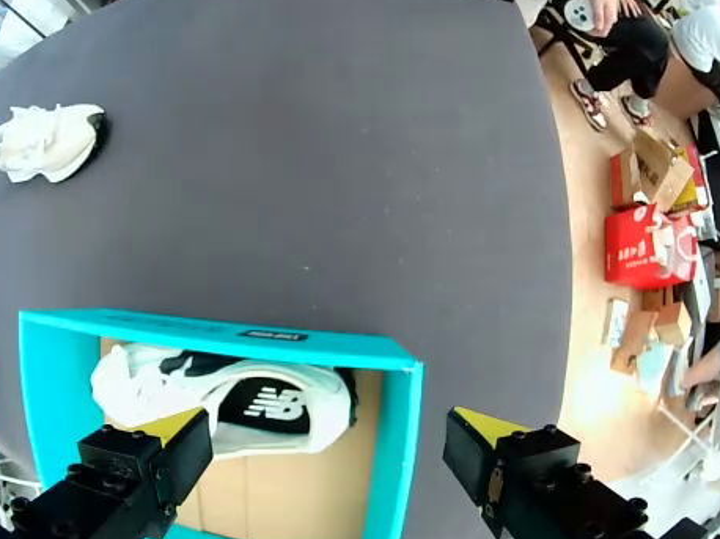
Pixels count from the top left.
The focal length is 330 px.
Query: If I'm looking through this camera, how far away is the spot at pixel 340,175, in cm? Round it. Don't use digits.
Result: Thirty-six centimetres.
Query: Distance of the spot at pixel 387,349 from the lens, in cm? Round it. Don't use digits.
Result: Twenty-five centimetres.
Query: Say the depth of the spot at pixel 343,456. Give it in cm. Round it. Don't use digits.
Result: Thirty-two centimetres.
